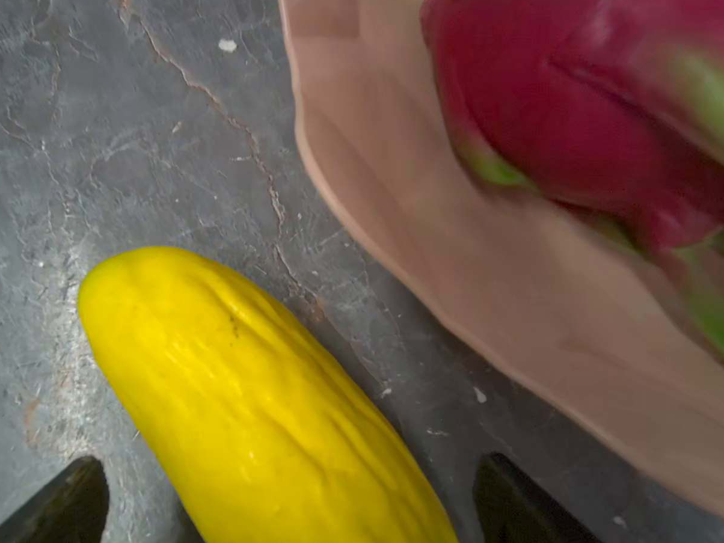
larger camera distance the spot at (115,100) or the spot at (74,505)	spot at (115,100)
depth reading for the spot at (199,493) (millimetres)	88
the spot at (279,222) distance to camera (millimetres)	156
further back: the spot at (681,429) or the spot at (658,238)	spot at (658,238)
